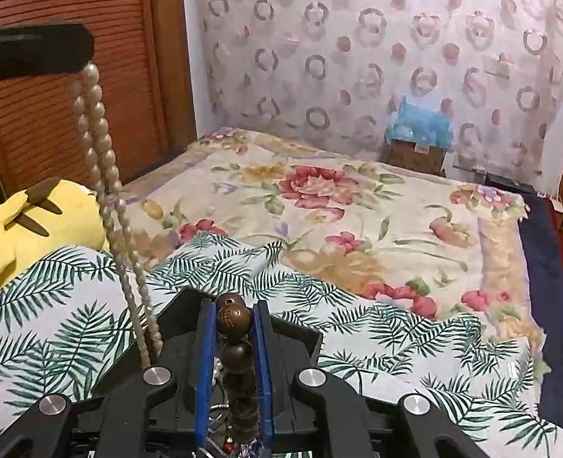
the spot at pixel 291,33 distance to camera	1.76 m
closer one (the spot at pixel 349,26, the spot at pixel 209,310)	The spot at pixel 209,310
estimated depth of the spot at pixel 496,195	1.10 m
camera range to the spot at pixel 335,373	0.27 m
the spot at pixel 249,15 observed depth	1.77 m
